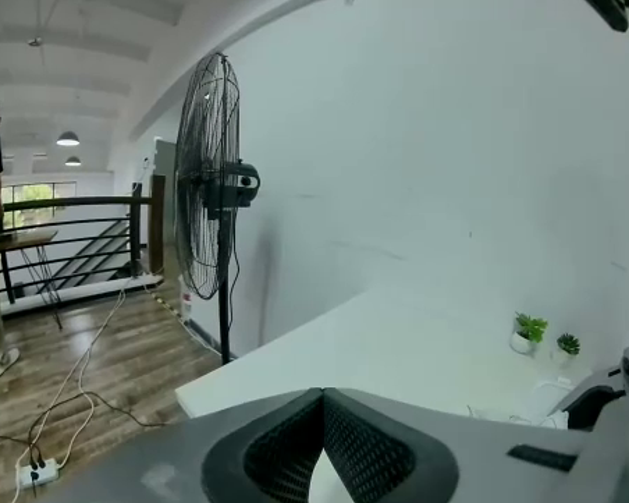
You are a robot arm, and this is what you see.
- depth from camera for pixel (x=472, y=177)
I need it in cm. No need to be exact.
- Estimated at 49 centimeters.
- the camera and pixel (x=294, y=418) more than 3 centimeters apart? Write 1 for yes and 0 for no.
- 1
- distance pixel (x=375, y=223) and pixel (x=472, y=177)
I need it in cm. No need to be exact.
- I get 31 centimeters.
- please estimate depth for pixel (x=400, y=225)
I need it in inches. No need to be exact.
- It's 24 inches away.
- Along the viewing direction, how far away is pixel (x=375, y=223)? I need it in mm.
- Looks like 649 millimeters.
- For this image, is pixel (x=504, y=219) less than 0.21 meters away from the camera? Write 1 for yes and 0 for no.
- 0
